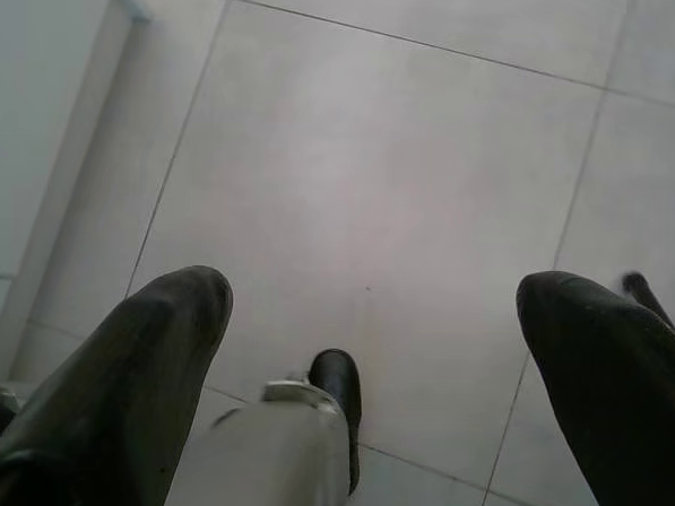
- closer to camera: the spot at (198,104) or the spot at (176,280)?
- the spot at (176,280)
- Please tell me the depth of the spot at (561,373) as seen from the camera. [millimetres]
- roughly 85 mm
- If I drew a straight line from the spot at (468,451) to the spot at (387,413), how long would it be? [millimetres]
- roughly 118 mm
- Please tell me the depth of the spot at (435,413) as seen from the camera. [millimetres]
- roughly 620 mm
